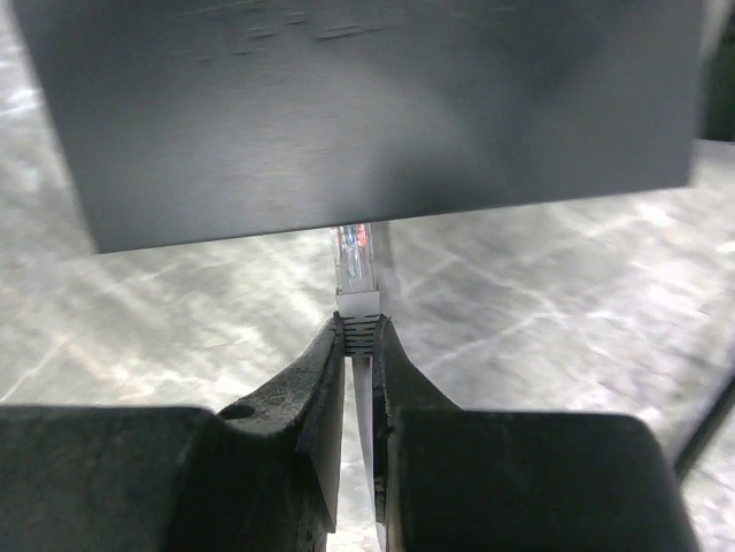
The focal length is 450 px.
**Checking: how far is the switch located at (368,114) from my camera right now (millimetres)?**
106 mm

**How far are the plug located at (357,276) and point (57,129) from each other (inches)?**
3.5 in

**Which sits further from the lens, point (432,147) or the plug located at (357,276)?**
The plug located at (357,276)

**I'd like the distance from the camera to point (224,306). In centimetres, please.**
15.9 cm

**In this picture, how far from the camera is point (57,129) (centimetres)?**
11.5 cm

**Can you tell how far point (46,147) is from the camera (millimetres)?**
145 mm

